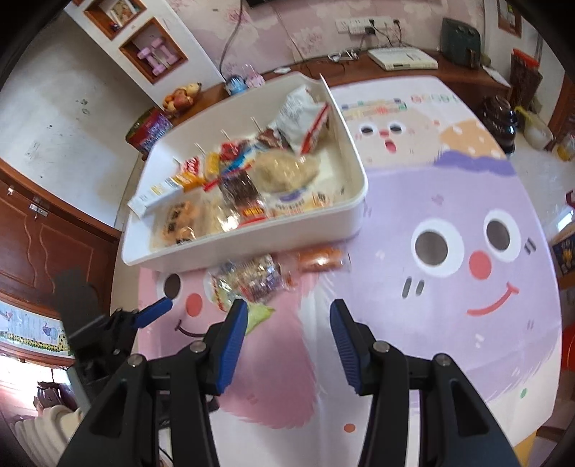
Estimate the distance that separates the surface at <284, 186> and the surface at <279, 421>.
27.4 cm.
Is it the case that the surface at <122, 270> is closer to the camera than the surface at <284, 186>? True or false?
False.
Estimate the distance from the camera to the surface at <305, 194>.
21.1 cm.
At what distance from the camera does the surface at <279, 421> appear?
19.0 cm.
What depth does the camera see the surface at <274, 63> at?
97.0 cm.
